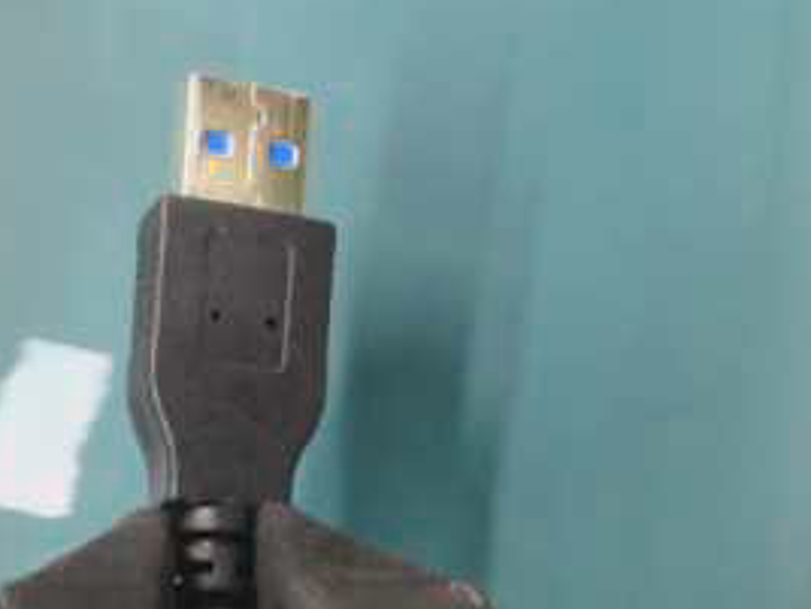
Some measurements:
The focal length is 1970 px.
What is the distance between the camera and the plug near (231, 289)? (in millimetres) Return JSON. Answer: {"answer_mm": 166}
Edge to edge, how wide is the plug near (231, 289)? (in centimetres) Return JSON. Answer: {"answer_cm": 1.6}
